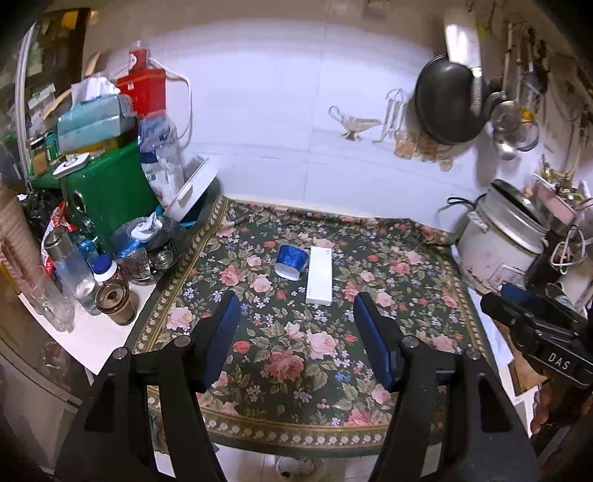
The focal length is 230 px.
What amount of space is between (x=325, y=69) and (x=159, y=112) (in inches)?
16.27

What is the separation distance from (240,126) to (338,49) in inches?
12.25

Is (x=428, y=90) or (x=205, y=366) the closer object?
(x=205, y=366)

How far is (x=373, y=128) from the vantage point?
0.490 m

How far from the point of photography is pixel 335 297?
1.484 ft

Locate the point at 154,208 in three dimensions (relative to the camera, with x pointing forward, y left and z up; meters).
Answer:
(0.503, 0.366, 0.080)

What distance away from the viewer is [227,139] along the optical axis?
543 mm

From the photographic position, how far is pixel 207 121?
51.3cm

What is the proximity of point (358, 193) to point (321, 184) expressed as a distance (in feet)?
0.351

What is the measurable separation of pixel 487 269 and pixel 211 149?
0.804 meters

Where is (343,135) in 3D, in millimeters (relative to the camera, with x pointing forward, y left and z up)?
(512, -112, 256)

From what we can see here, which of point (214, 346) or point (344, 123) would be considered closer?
point (214, 346)

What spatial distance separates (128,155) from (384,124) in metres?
0.605

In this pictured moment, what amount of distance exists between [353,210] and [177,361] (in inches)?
24.49

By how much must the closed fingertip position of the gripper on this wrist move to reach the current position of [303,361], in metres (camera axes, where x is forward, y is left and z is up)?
(0.206, -0.010, -0.163)

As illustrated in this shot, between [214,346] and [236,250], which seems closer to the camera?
[214,346]

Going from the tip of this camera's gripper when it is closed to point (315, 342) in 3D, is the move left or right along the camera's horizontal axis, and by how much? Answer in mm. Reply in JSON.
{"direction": "right", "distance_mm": 31}

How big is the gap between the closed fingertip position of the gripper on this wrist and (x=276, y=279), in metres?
0.350

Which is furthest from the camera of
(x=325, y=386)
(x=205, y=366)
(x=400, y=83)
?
(x=400, y=83)

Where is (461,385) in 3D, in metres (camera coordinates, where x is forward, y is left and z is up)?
(0.050, -0.055, -0.049)

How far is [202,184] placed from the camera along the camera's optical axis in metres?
0.469

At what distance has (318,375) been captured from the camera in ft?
1.047

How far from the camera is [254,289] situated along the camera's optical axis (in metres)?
0.445

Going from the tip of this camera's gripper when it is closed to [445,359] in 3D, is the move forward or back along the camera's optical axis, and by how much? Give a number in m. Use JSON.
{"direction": "back", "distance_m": 0.066}

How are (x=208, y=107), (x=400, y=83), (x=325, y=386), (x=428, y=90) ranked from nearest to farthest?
(x=325, y=386), (x=428, y=90), (x=400, y=83), (x=208, y=107)

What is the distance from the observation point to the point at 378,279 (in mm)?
503

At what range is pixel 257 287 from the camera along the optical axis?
44.9 centimetres
